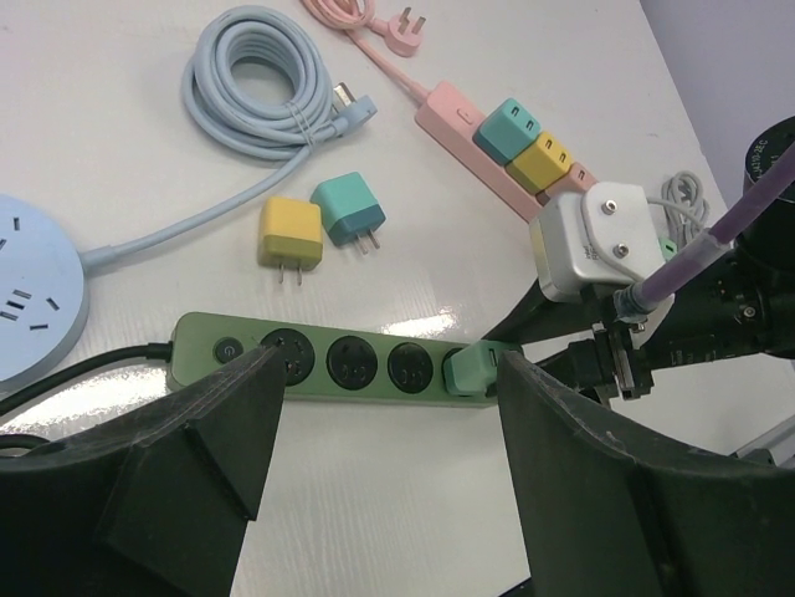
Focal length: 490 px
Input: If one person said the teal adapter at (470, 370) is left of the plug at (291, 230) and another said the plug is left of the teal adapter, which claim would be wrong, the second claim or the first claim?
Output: the first claim
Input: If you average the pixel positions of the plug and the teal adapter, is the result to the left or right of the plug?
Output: right
